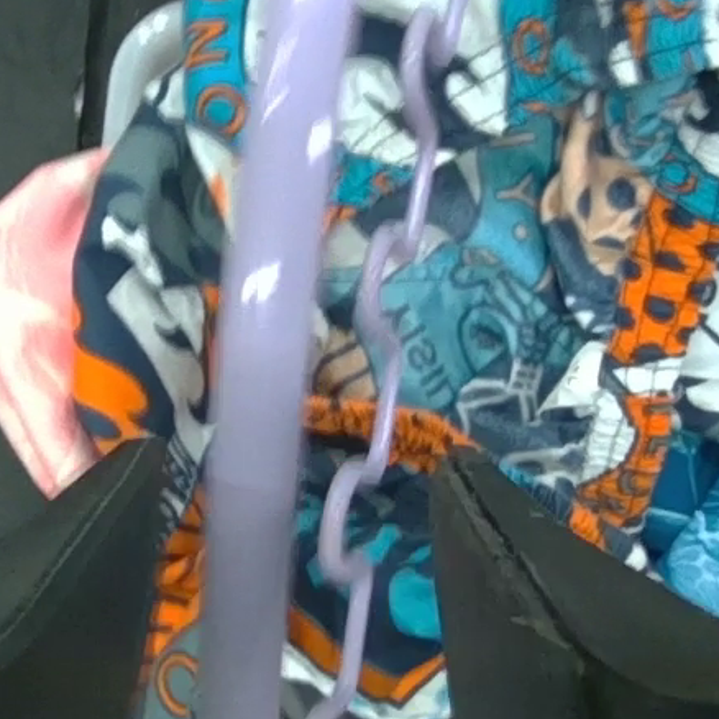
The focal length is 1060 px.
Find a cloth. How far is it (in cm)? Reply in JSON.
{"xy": [7, 274], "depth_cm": 37.2}
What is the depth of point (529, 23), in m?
0.329
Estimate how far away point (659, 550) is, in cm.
39.3
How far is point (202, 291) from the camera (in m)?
0.388
